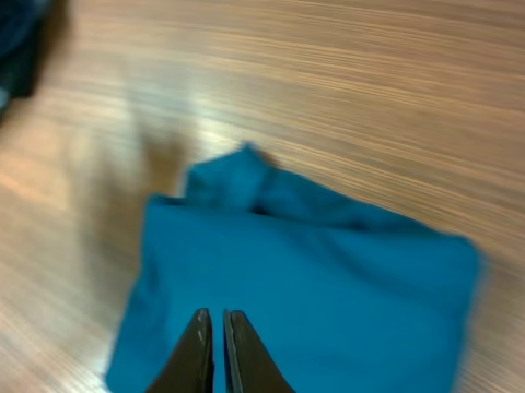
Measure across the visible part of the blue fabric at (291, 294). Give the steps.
Physical size: about 23.9 cm
Endpoints: (142, 259), (464, 336)
Apparent size = sqrt((464 - 142)^2 + (336 - 259)^2) = 331 px
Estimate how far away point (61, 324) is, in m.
0.38
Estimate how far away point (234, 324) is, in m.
0.08
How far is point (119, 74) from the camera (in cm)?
40.6
